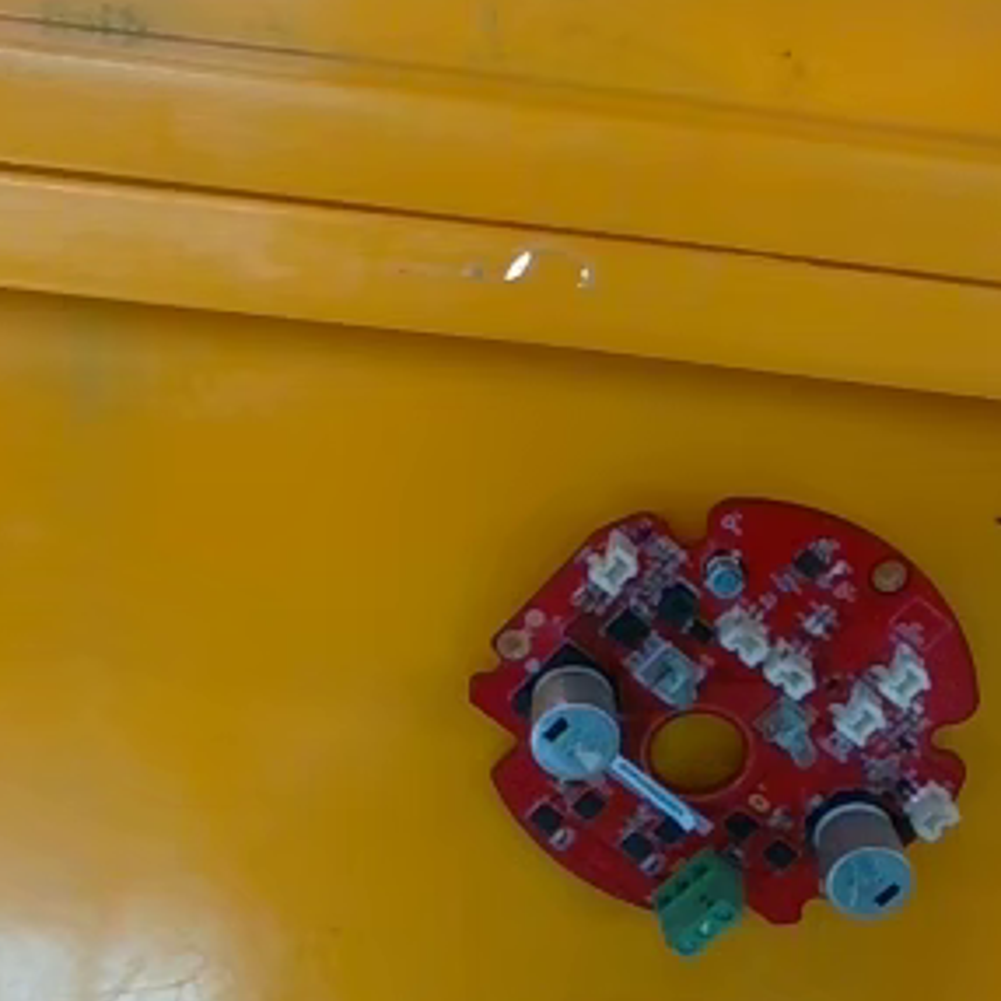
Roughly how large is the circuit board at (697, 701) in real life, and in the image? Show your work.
True size ≈ 8.6 cm
Opposite edges: (482, 673), (933, 732)
Apparent size = √((933 − 482)² + (732 − 673)²) = 455 px
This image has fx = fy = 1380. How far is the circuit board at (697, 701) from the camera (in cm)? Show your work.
Depth = focal length × true size ÷ apparent size = 1380 × 8.6 ÷ 455 = 26.1 cm
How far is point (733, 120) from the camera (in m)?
0.240
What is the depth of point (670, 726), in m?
0.268
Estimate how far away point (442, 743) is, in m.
0.271
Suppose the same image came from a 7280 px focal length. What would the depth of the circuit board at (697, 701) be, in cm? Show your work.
Depth = focal length × true size ÷ apparent size = 7280 × 8.6 ÷ 455 = 137.6 cm
